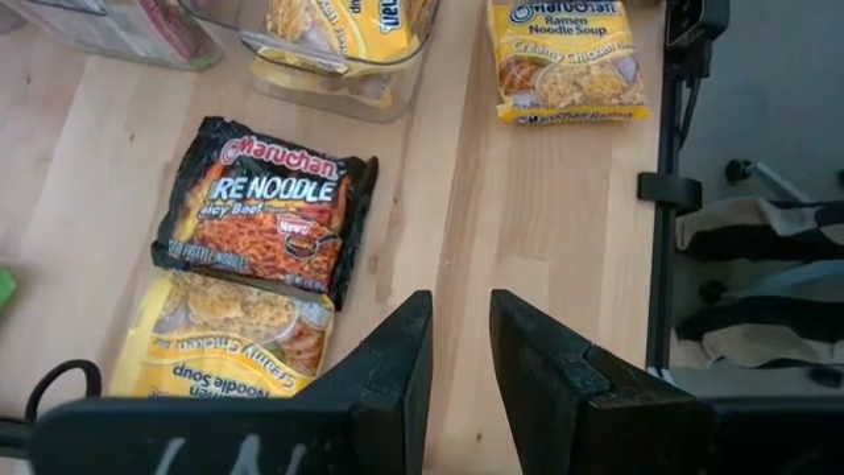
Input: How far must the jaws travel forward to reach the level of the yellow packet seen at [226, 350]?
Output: 15.8 cm.
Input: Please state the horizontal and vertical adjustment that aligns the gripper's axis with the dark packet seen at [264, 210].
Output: Left 13.1 cm, down 3.1 cm.
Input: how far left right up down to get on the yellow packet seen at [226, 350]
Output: Left 15.1 cm, down 11.8 cm.
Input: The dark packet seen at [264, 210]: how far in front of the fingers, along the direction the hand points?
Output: 20.9 cm.
